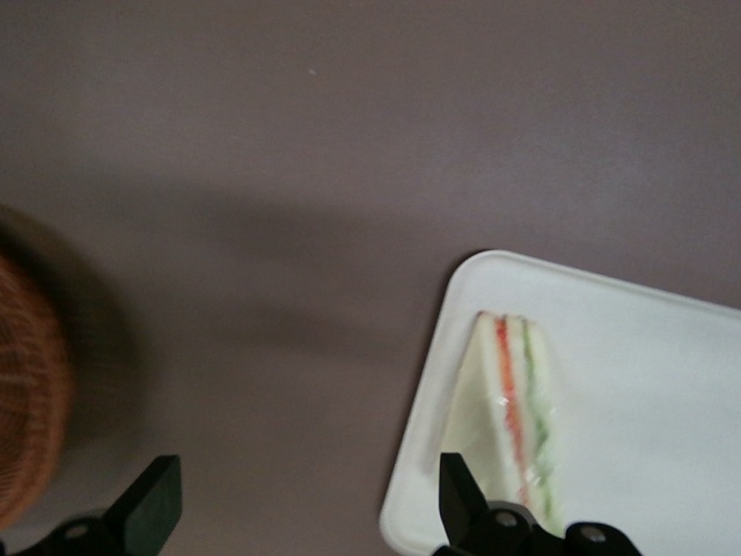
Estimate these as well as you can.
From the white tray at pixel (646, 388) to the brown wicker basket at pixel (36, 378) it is 451 mm.
